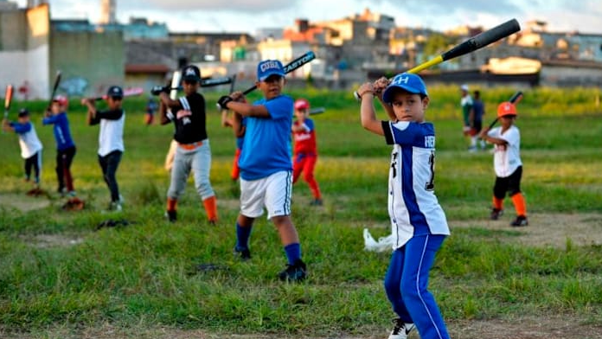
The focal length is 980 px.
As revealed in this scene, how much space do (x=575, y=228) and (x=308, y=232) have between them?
140 inches

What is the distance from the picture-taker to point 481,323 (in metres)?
7.18

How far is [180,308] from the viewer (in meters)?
7.51

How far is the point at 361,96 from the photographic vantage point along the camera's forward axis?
6537 mm

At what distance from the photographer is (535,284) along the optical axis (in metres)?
8.20

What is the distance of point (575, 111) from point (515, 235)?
1384 inches

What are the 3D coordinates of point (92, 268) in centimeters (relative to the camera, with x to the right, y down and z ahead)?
(-189, 90, 890)

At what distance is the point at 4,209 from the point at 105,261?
4512mm

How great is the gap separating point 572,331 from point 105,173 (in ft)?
29.1

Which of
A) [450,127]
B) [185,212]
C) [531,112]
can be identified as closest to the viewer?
[185,212]

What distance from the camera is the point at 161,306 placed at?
7.62 meters

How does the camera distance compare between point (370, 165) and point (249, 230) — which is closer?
point (249, 230)

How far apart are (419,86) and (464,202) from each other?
9133 mm

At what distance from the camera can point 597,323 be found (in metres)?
7.01

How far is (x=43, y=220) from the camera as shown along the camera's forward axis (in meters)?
13.0

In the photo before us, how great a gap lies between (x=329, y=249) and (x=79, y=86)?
167 feet

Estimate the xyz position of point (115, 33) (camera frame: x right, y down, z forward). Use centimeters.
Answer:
(-1129, -829, 5970)

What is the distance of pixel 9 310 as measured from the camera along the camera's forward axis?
24.5 ft

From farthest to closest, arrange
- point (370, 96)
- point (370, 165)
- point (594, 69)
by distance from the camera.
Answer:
1. point (594, 69)
2. point (370, 165)
3. point (370, 96)

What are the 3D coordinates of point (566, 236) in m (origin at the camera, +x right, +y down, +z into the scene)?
(3.06, 0.77, 11.26)

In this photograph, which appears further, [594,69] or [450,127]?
[594,69]

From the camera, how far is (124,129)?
37.6 meters

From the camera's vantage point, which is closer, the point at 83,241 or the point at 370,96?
the point at 370,96
